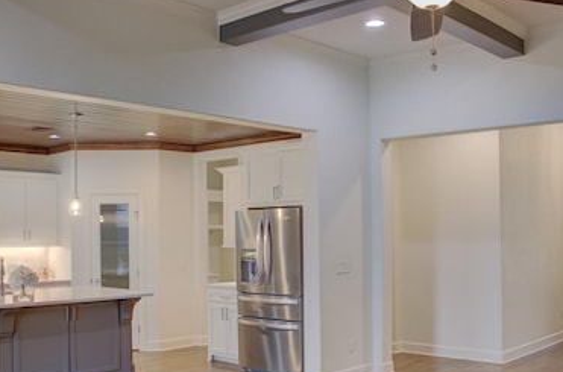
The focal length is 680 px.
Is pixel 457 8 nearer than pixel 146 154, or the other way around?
pixel 457 8

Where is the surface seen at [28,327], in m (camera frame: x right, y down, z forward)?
(-2.24, 1.25, 5.91)

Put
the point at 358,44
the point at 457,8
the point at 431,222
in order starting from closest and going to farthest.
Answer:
the point at 457,8 → the point at 358,44 → the point at 431,222

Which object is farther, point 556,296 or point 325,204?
point 556,296

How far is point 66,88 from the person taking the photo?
4292 mm

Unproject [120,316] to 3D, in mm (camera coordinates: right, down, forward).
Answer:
(-1563, 1268, 6533)

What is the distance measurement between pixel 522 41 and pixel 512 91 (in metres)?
0.42

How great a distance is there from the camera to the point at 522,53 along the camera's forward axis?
5830 millimetres

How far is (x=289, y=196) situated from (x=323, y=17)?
2.62 meters

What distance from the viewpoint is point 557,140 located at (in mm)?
8866

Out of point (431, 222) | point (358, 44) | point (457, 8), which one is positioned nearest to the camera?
point (457, 8)

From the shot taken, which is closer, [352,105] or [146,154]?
[352,105]

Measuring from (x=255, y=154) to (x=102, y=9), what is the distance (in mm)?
3043

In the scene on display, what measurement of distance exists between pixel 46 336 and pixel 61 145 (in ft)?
12.1

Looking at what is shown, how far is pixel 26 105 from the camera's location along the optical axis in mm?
6362

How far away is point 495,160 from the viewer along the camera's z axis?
7403 millimetres

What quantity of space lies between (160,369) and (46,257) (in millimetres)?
3097

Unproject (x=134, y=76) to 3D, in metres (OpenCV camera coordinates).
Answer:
(-1.00, -0.74, 4.69)

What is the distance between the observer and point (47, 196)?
9.17 m

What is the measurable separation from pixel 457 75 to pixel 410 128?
64 centimetres

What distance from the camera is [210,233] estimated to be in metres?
8.98

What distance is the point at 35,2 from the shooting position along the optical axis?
165 inches

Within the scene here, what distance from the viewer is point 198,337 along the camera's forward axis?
8857 millimetres
